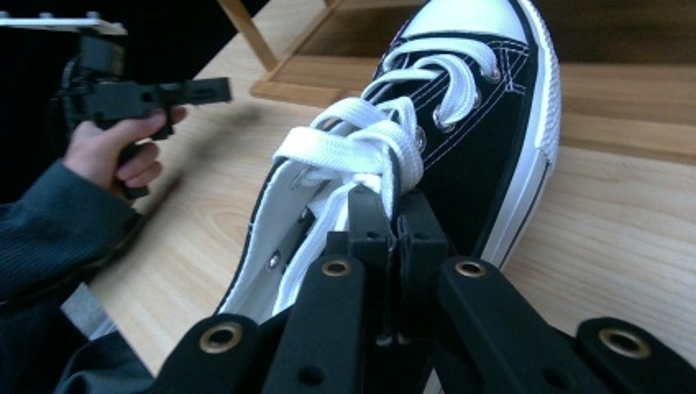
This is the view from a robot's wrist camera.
What's the depth of the point at [117, 56] in this frame?
Answer:
It's 13.0 in away.
Distance of the sneaker @ [485, 140] from the lens?
Answer:
5.6 in or so.
At what distance from the camera does the point at [652, 240] appear?
Answer:
Depth: 7.3 in.
